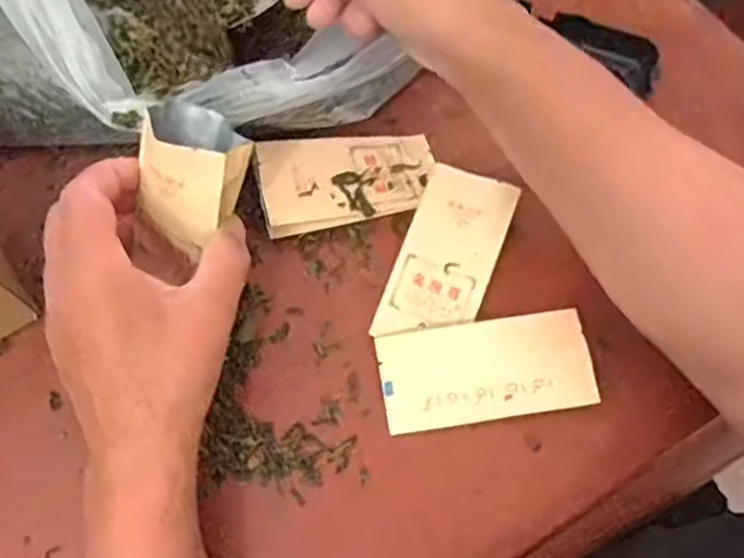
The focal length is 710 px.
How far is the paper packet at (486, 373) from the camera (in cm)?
37.9
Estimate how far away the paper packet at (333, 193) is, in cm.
41.6
